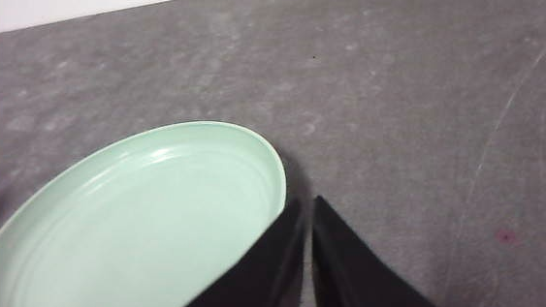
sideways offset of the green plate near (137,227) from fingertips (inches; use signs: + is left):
4.7
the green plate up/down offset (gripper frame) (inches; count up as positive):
-4.6
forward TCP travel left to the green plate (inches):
6.0
